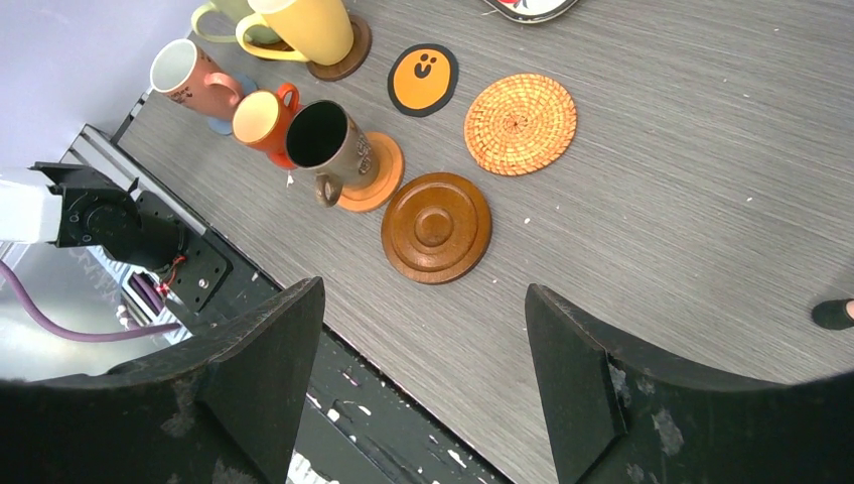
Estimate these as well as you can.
Operator: The wicker coaster located at (x=520, y=118): left or right of the hand? Tell me briefly.
Robot: Hmm, right.
Operator: how much left or right till im lined up with the brown wooden coaster located at (x=437, y=219)
Tell me briefly.
Robot: Maybe 1.0 cm to the right.
Operator: If the end effector travels 22 cm straight along where it's pointed, does it stop short of the wicker coaster located at (x=520, y=118)? Write 1 for yes and 0 for no.
Robot: 1
